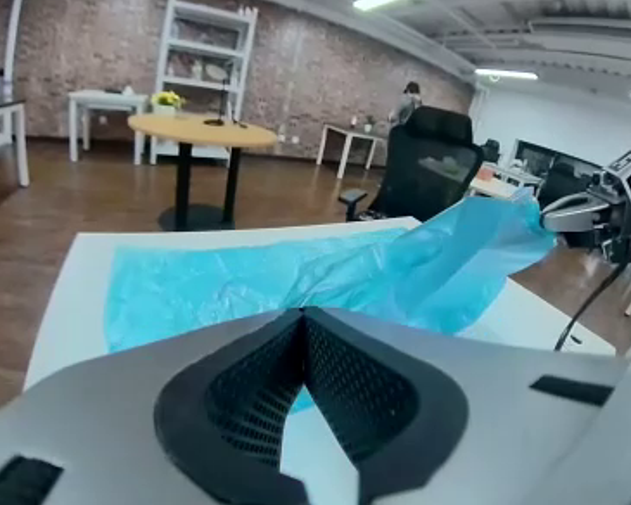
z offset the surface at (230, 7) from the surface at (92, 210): 0.75 meters
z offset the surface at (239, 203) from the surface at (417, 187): 1.02 meters
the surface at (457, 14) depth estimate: 2.50 meters
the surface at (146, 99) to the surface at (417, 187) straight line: 3.01 meters
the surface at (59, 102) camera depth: 2.05 meters
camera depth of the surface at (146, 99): 2.28 meters
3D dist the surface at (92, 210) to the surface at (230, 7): 3.10 meters
